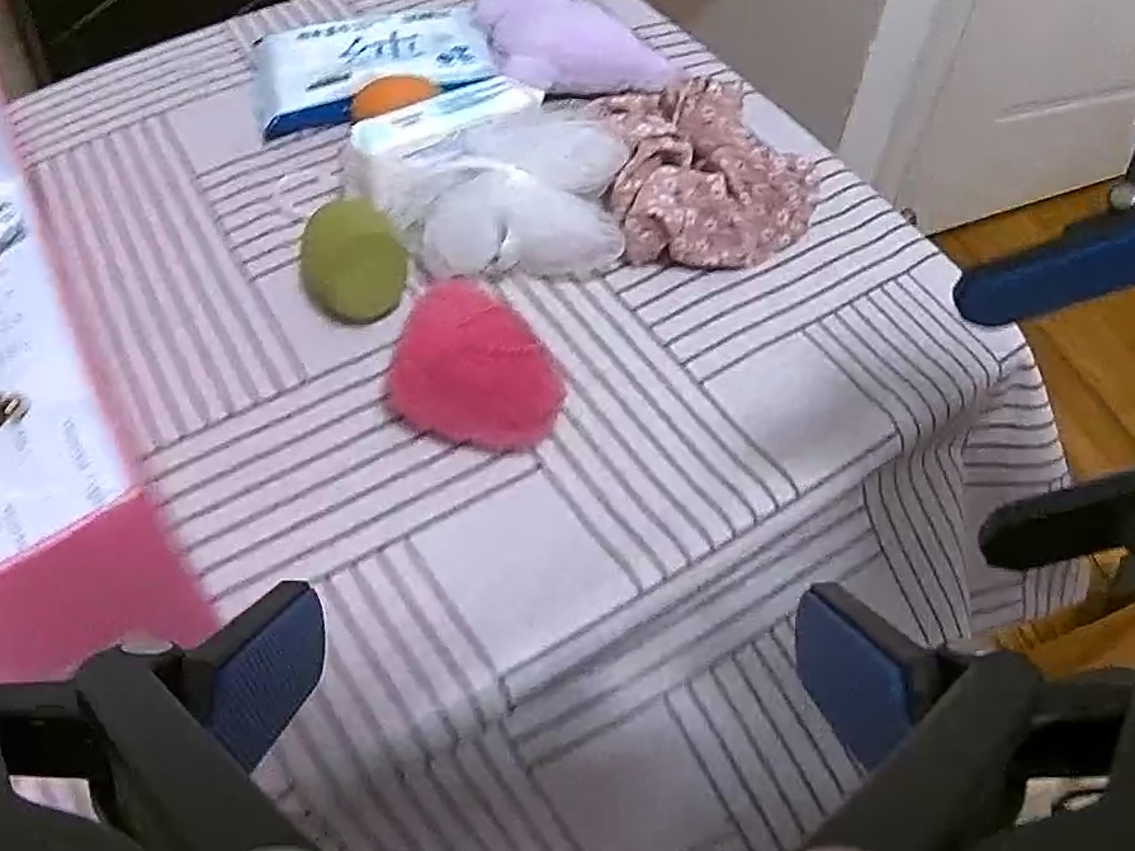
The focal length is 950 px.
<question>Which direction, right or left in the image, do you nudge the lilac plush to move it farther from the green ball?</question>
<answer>right</answer>
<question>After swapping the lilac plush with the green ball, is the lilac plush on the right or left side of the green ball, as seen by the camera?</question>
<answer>left</answer>
